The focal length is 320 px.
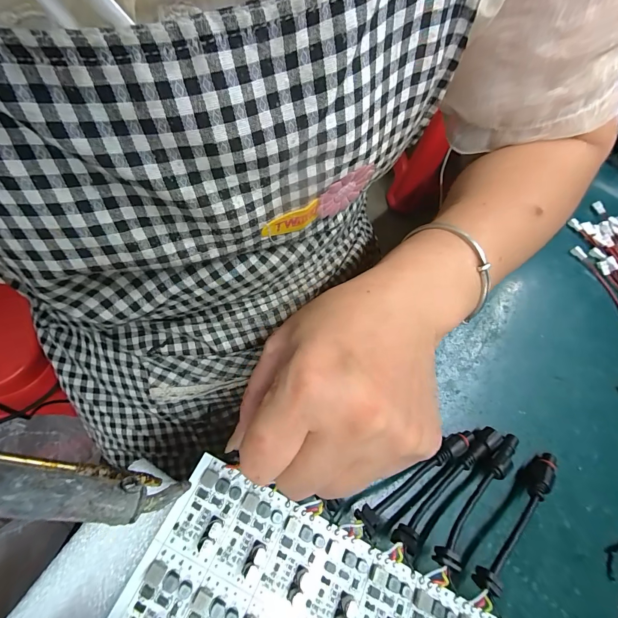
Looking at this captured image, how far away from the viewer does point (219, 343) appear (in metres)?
0.24

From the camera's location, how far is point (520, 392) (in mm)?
232

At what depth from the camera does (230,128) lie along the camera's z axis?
0.12 metres

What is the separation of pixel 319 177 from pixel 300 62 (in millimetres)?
49

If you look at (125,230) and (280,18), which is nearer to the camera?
(280,18)

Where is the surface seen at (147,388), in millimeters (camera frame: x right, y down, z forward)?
(-125, 61, 245)

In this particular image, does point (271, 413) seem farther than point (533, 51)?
No

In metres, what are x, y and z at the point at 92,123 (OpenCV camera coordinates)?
(-0.077, -0.066, 0.113)

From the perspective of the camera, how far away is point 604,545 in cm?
19.4

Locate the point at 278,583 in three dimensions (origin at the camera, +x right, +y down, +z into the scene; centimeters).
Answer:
(-1.4, 12.7, 14.7)

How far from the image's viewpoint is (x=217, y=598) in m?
0.14

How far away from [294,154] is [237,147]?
0.03 m

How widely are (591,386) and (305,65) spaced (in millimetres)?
289

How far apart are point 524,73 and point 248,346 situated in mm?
245

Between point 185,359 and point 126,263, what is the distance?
10.3 cm

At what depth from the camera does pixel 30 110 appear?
106 millimetres

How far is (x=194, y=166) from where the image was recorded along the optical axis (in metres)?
0.13

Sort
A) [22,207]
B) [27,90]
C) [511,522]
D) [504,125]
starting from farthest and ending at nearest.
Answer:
1. [504,125]
2. [511,522]
3. [22,207]
4. [27,90]

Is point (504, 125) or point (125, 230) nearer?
point (125, 230)

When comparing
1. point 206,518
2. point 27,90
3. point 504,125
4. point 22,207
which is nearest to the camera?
point 27,90

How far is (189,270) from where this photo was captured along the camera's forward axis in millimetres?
190

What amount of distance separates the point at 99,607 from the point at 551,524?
24.5 centimetres

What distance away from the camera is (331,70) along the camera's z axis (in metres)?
0.12
